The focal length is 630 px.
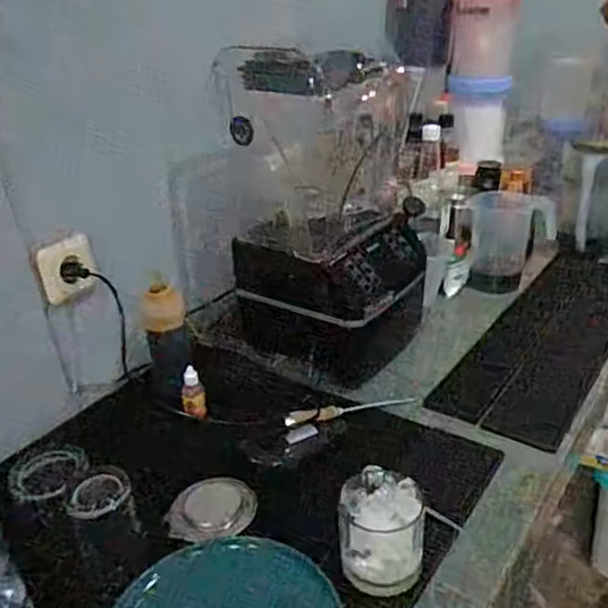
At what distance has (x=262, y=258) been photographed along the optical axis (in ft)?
3.299

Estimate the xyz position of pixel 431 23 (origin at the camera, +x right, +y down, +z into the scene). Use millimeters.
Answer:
(293, -646, 1451)

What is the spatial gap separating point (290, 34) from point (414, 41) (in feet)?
1.062

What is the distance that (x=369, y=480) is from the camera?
644 mm

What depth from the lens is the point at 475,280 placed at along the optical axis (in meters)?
1.242

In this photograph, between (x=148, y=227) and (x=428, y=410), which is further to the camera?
(x=148, y=227)

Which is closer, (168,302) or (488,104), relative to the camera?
(168,302)

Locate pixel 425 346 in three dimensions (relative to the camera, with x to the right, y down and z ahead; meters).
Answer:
(0.212, 0.074, 1.099)

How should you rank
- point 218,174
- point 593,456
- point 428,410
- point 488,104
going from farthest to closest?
point 593,456 > point 488,104 > point 218,174 > point 428,410

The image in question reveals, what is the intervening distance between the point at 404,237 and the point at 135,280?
1.460 ft

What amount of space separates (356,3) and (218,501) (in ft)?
3.881

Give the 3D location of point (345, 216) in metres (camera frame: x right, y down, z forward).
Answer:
(0.064, -0.135, 0.968)

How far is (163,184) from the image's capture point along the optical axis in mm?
1047

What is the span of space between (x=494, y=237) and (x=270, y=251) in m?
0.497

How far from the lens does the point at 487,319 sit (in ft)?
3.888

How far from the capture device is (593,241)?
1330 millimetres

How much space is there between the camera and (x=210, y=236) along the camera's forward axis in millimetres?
1143

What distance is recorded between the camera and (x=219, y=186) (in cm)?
113.6

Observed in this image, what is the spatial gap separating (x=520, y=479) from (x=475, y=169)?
2.761 ft

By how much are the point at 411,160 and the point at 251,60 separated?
40.6cm

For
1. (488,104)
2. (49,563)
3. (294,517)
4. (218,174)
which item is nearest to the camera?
(49,563)

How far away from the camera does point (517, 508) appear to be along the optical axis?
0.732 m
